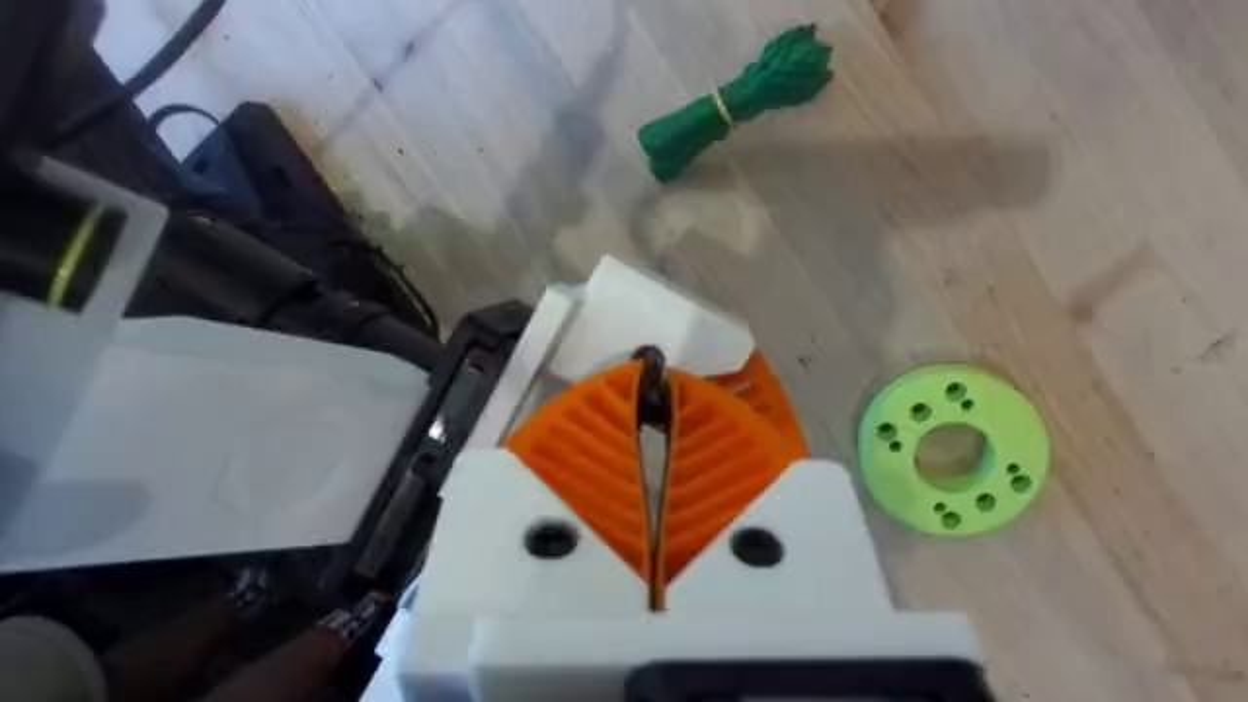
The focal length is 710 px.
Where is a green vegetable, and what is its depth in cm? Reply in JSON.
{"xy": [740, 98], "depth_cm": 33.8}
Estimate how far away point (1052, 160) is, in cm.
33.6
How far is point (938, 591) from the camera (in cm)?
39.6
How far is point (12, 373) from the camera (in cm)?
12.6
